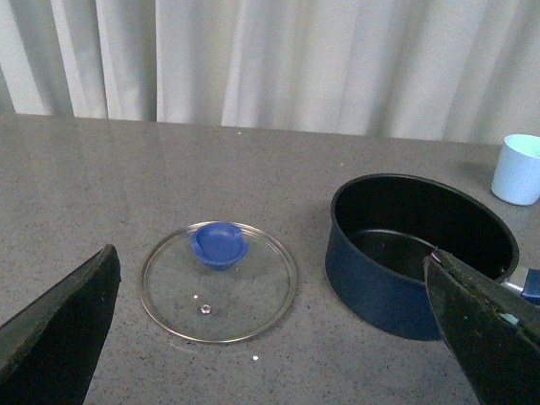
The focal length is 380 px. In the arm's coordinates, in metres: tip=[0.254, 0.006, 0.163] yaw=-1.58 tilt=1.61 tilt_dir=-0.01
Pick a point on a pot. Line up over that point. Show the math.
Pot: at (417, 252)
Spot straight below the gripper: below the image
Gap right in the image ≈ 0.216 m
Gap up in the image ≈ 0.279 m
Image right, in the arm's axes = (cos(yaw), sin(yaw)) = (cos(-1.58), sin(-1.58)) = (-0.009, -1.000)
Image up, in the arm's axes = (-sin(yaw), cos(yaw)) = (1.000, -0.009)
Move = gap right × image right + gap up × image up = 0.216 × (-0.009, -1.000) + 0.279 × (1.000, -0.009) = (0.277, -0.219) m
New position = tip + move = (0.254, 0.006) + (0.277, -0.219) = (0.531, -0.213) m
Length of the move = √(0.277² + (-0.219)²) = 0.353 m
Lined up before the move (within 0.02 m)? 0.353 ≥ 0.02, so no
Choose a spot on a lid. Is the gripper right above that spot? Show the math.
Lid: at (218, 281)
Spot straight below the gripper: below the image
Gap right in the image ≈ -0.018 m
Gap up in the image ≈ 0.235 m
Image right, in the arm's axes = (cos(yaw), sin(yaw)) = (cos(-1.58), sin(-1.58)) = (-0.009, -1.000)
Image up, in the arm's axes = (-sin(yaw), cos(yaw)) = (1.000, -0.009)
Move = gap right × image right + gap up × image up = -0.018 × (-0.009, -1.000) + 0.235 × (1.000, -0.009) = (0.235, 0.016) m
New position = tip + move = (0.254, 0.006) + (0.235, 0.016) = (0.489, 0.022) m
Length of the move = √(0.235² + 0.016²) = 0.236 m
Lined up (within 0.02 m)? 0.236 ≥ 0.02, so no
